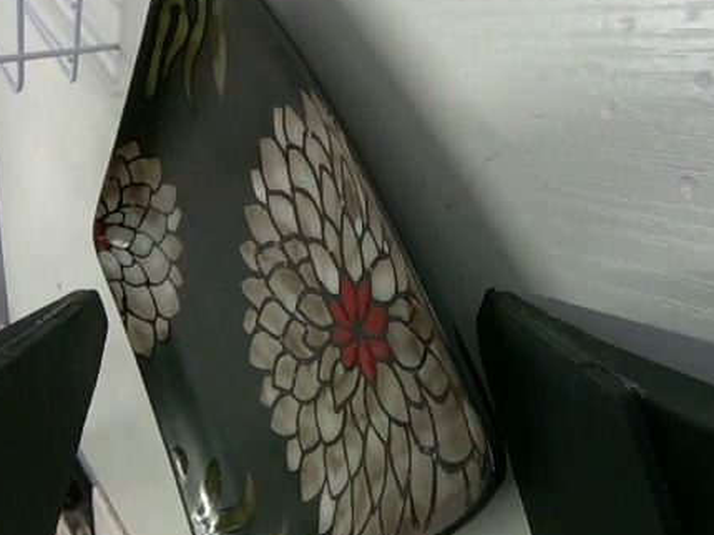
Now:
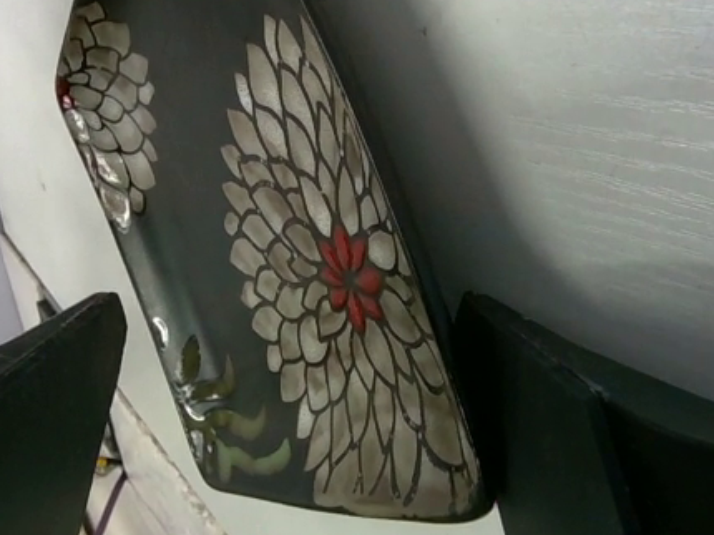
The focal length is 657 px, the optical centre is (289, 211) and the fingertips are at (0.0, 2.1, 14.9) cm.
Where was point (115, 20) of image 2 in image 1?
[149, 156]
